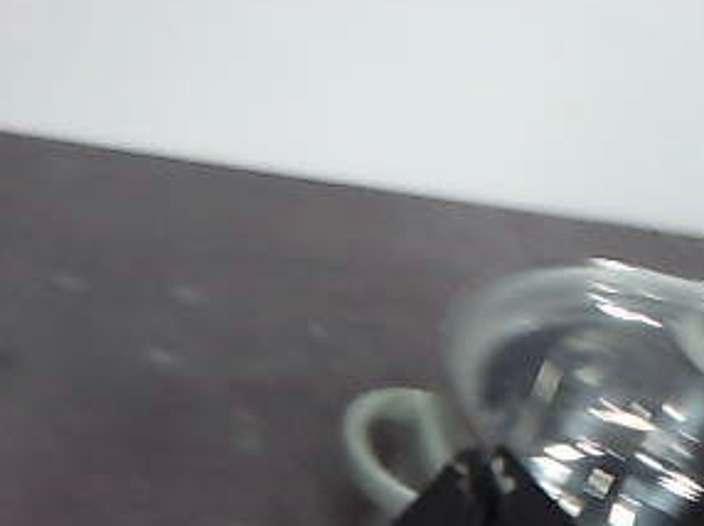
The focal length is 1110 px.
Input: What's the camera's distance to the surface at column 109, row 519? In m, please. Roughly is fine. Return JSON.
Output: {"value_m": 0.50}
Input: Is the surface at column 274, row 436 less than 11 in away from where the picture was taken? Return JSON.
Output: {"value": false}
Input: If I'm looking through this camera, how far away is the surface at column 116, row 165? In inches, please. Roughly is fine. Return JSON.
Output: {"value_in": 32}
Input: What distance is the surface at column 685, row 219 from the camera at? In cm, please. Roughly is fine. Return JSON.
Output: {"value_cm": 98}
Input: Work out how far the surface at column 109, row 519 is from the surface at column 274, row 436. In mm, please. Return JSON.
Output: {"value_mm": 104}
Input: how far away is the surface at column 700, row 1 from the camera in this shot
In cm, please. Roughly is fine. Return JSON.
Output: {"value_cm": 86}
